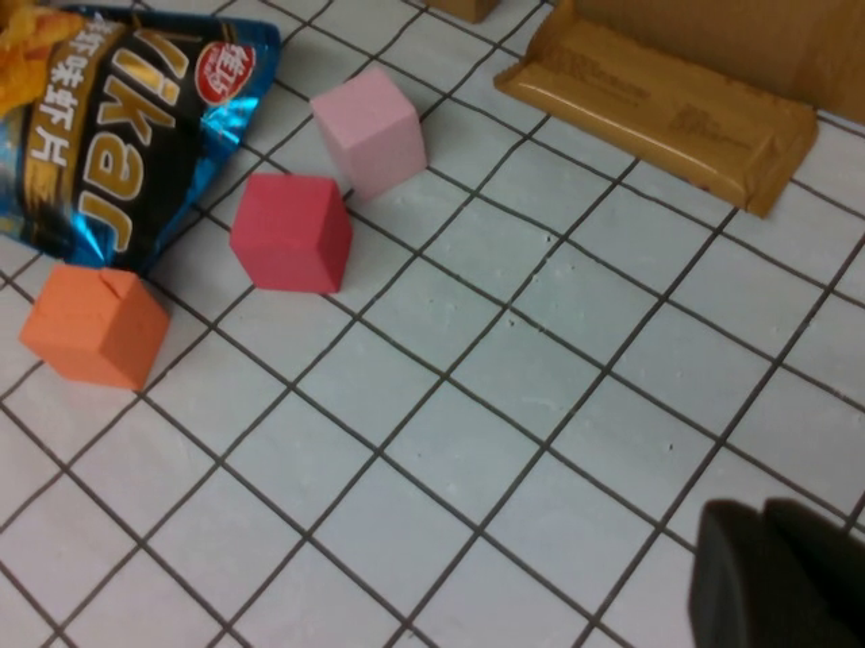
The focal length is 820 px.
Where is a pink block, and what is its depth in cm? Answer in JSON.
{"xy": [368, 122], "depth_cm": 34.5}
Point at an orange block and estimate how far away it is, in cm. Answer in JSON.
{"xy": [97, 327], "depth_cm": 30.4}
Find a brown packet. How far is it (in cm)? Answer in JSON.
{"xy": [717, 131], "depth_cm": 34.9}
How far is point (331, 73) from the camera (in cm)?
41.1
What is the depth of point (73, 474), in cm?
31.6
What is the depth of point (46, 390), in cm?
33.5
